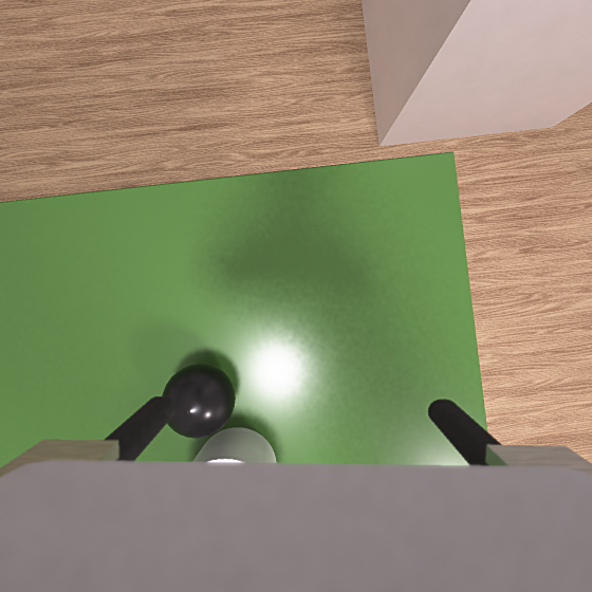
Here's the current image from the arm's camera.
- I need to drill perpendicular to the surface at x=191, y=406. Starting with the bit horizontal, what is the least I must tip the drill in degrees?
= 81
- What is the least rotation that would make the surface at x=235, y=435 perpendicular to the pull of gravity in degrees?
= 87
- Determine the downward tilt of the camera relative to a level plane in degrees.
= 88
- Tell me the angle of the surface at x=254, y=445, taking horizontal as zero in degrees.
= 87
